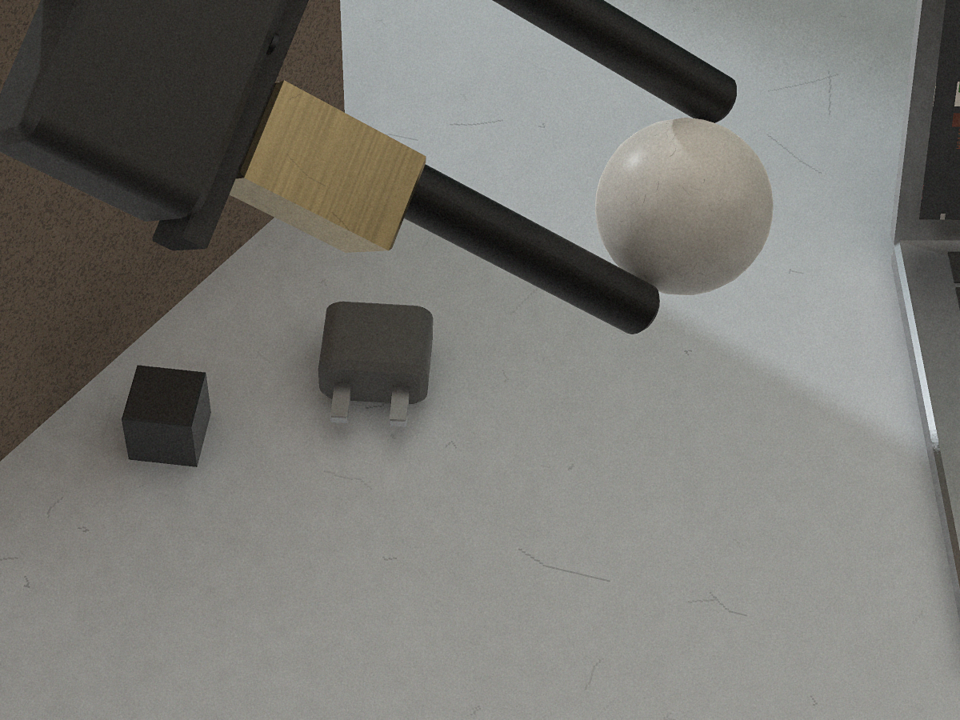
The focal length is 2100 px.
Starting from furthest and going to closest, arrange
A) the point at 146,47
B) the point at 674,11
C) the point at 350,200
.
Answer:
the point at 674,11
the point at 350,200
the point at 146,47

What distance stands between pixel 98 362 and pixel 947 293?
13.10 inches

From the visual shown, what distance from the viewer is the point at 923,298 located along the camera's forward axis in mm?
827

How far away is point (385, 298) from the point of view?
83.7 cm

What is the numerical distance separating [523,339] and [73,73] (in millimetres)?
423

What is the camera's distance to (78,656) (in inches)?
28.70

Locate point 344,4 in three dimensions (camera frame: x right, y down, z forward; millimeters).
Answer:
(-61, -161, 948)

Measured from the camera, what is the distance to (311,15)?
0.811 meters

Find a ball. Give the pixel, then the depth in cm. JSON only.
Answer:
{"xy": [684, 206], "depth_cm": 48.7}

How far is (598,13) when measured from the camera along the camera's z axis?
1.597ft

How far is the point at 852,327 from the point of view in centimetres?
83.2

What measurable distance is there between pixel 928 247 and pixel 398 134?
227mm

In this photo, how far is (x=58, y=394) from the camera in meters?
0.793

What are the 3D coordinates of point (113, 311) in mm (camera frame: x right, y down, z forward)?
(-139, -18, 796)

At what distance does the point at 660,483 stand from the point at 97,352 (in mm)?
219

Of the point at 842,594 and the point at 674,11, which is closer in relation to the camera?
the point at 842,594

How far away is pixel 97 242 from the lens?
764 millimetres

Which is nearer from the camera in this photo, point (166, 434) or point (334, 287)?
point (166, 434)
